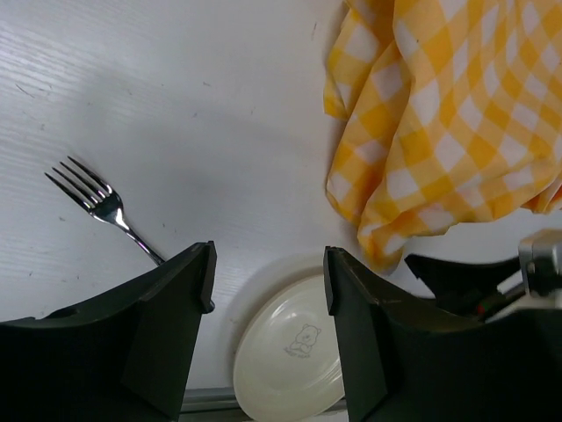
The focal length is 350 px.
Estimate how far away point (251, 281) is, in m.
0.359
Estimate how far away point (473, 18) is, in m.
0.263
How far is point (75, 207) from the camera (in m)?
0.264
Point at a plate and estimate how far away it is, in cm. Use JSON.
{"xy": [287, 369], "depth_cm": 42.0}
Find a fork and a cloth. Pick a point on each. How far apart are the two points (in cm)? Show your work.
Fork: pixel (90, 192), depth: about 26.4 cm
Cloth: pixel (445, 87), depth: about 26.7 cm
Gap across the image: about 28.7 cm
Depth gap = 26.7 - 26.4 = 0.3 cm
Total distance = sqrt(gap across the image^2 + depth gap^2) = sqrt(28.7^2 + 0.3^2) = 28.7 cm
